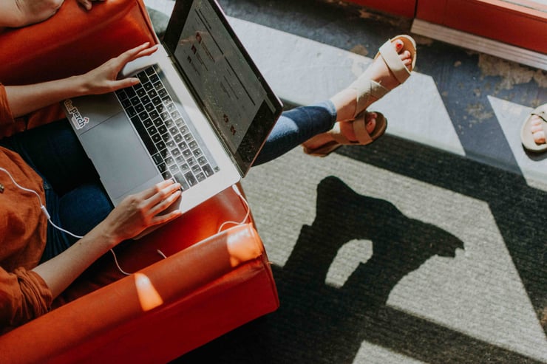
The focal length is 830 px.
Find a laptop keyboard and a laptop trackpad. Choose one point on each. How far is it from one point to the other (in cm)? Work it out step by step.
Laptop keyboard: pixel (165, 131), depth ≈ 182.1 cm
Laptop trackpad: pixel (118, 156), depth ≈ 181.3 cm
Gap in the image plane ≈ 11.6 cm
Depth gap = 182.1 - 181.3 = 0.8 cm
Straight-line distance = sqrt(gap in the image plane^2 + depth gap^2) = sqrt(11.6^2 + 0.8^2) = 11.6 cm
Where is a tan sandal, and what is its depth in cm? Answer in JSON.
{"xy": [344, 139], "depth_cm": 211.8}
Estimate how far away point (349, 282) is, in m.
2.12
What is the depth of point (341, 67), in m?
2.30
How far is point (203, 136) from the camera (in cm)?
180.0
